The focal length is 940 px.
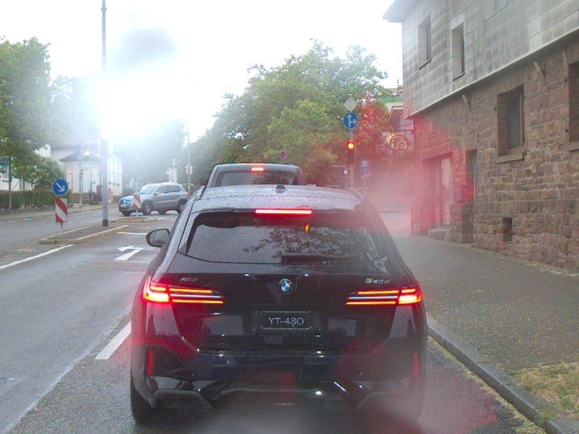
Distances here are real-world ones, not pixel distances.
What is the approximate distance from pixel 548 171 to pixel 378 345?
38.5 feet

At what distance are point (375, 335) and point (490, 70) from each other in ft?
46.9

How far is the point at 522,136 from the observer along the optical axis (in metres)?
18.3

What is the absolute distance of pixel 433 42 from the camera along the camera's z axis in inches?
926

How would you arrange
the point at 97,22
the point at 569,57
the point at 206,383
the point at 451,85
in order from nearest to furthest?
the point at 206,383 → the point at 569,57 → the point at 451,85 → the point at 97,22

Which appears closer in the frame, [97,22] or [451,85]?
[451,85]

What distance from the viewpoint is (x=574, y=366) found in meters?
7.41

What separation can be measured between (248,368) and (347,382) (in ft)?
1.89

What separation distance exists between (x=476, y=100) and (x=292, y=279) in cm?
1618

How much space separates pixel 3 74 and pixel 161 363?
55390 millimetres

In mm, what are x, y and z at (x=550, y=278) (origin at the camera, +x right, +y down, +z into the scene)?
(3860, 861, 13932)

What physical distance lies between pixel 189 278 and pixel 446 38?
58.8 feet

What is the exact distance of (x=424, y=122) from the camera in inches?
1022

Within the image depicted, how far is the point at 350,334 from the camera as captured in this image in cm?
530

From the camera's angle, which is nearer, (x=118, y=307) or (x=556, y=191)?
(x=118, y=307)

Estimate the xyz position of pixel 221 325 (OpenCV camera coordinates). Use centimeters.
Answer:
(-38, 58, 532)

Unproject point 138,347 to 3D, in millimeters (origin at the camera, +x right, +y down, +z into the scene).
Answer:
(-844, 694, 5263)

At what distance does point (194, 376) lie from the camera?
5.29 metres

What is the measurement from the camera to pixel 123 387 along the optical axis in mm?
5245

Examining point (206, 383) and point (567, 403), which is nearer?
point (206, 383)

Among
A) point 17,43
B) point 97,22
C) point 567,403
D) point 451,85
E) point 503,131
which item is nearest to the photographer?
point 567,403

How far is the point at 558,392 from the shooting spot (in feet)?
21.8

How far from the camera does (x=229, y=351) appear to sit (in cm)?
525
